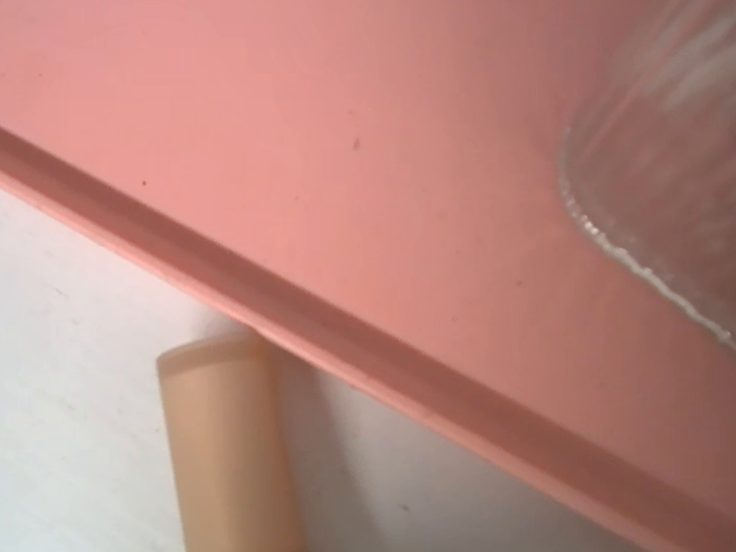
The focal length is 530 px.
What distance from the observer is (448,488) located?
102mm

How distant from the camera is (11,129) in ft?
0.367

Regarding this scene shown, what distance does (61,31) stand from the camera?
0.394 ft

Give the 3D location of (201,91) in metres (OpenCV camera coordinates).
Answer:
(-0.038, -0.038, 0.118)

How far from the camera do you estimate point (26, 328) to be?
0.103m

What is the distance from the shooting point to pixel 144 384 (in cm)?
10.2

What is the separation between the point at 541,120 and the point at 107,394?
0.105 metres

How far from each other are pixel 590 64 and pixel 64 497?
13.8 centimetres

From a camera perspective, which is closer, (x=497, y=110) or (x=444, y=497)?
(x=444, y=497)

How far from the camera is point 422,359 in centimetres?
10.5

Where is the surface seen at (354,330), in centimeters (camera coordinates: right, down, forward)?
(-0.3, 1.0, 10.6)

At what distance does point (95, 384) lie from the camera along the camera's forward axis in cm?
10.1

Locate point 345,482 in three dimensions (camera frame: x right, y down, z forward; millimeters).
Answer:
(-5, 37, 100)

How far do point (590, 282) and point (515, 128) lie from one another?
0.034 metres

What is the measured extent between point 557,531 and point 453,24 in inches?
3.93

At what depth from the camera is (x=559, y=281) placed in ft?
0.371

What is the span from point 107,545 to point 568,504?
8.7cm

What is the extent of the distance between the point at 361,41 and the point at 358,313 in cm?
5.8

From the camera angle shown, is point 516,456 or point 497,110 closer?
point 516,456

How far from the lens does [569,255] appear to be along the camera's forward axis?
0.115m
